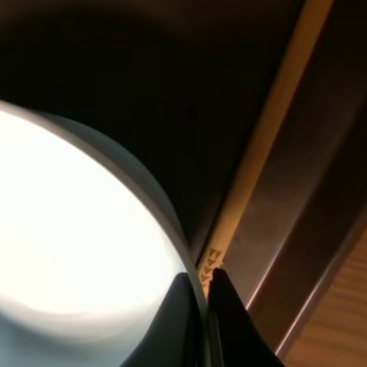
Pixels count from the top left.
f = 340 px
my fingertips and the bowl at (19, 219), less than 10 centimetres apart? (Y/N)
Y.
